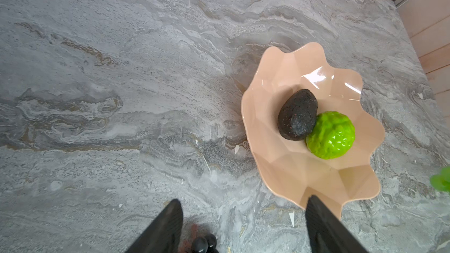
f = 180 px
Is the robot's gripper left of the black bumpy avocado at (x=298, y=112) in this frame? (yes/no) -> yes
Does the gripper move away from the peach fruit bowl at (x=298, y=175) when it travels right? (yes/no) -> no
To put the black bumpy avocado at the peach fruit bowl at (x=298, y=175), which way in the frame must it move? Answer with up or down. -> down
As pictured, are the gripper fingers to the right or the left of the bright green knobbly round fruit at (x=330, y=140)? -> left
